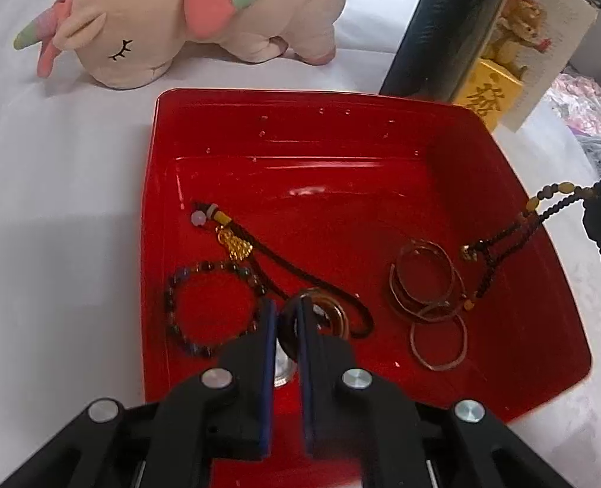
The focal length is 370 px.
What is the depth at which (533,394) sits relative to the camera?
205 millimetres

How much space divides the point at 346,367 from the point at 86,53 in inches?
11.97

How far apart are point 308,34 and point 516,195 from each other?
9.79 inches

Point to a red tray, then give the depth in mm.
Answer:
(492, 146), 254 mm

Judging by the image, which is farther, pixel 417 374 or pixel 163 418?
pixel 417 374

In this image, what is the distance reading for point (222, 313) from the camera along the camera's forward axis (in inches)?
8.41

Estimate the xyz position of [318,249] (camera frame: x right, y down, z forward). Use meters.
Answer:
(0.013, 0.004, 0.252)

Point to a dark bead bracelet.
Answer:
(198,309)

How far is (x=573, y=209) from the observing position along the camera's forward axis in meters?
0.352

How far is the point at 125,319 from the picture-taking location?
19.6 cm

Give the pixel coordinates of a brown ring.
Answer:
[329,310]

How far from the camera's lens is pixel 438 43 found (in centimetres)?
28.3

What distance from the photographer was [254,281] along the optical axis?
0.225 meters

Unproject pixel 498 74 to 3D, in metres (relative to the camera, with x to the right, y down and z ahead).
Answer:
(0.206, -0.170, 0.306)

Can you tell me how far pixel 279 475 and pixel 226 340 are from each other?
0.278 feet

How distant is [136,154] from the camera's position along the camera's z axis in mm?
256

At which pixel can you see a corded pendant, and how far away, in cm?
[234, 241], 23.3 cm

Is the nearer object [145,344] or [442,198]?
[145,344]

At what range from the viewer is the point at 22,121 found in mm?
249

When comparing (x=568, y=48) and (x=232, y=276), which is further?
(x=568, y=48)

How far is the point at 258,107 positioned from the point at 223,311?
138 mm
